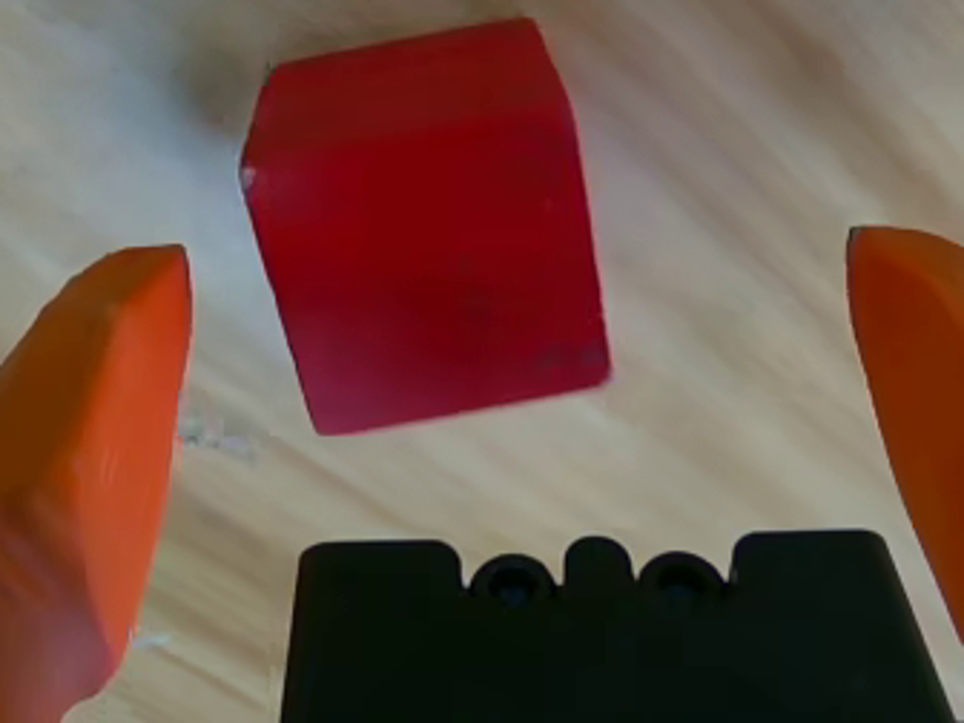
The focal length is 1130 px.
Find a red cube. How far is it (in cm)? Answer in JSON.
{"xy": [411, 164], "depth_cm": 13.3}
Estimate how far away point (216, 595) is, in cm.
21.4
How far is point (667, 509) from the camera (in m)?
0.210
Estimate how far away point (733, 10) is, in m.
0.168
